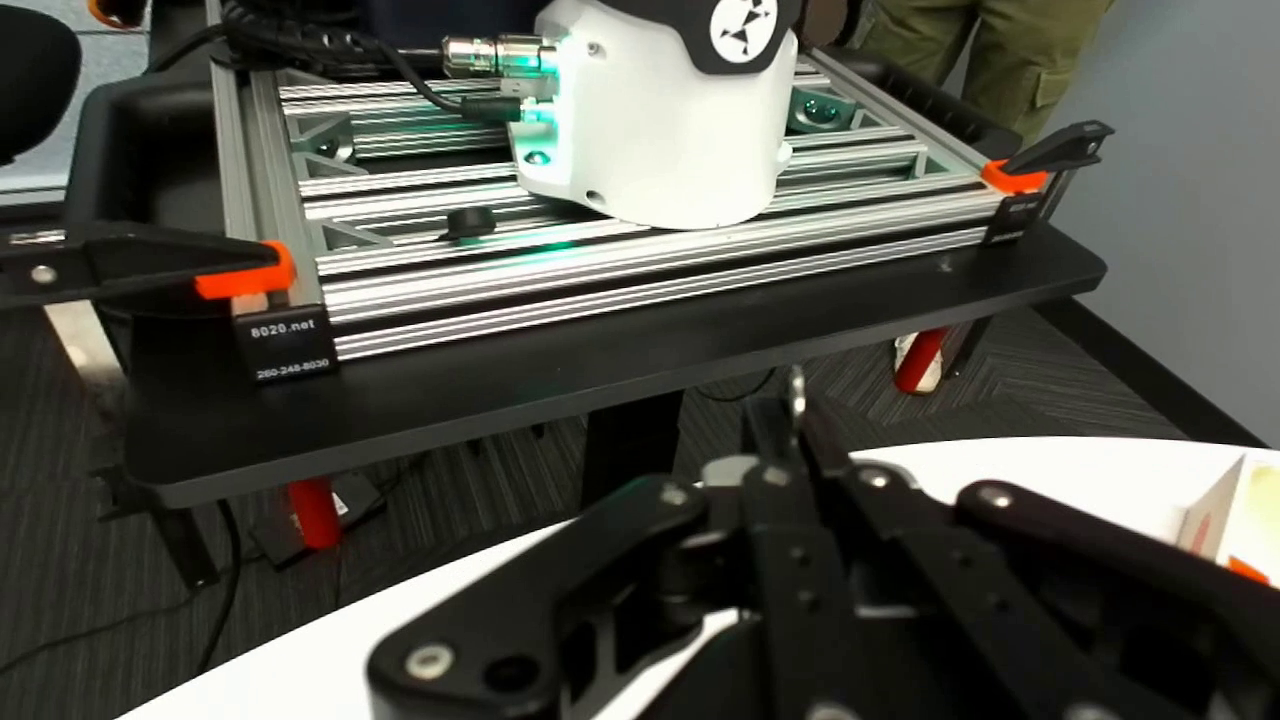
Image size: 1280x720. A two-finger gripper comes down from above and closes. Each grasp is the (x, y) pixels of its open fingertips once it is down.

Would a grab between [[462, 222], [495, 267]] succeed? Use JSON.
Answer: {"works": true}

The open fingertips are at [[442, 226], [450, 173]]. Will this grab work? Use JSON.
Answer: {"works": false, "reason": "misses"}

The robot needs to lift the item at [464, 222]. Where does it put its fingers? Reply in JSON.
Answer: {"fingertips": [[431, 246], [512, 248]]}

